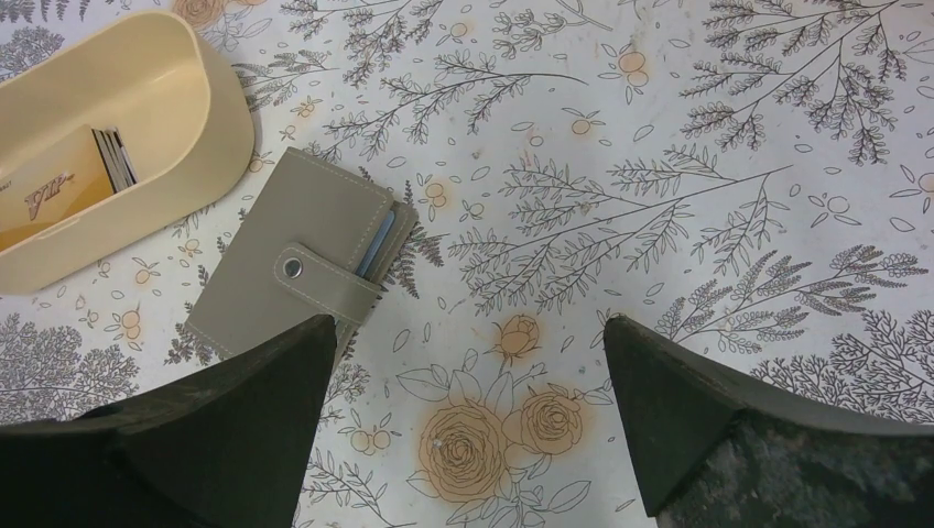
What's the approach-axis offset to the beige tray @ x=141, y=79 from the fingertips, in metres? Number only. 0.183
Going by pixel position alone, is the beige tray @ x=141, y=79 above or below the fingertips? above
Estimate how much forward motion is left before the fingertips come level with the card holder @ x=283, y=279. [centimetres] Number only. 5.6
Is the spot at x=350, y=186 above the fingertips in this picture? yes
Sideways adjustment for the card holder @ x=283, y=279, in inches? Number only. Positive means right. -3.4
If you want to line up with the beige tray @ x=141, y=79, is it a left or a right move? left
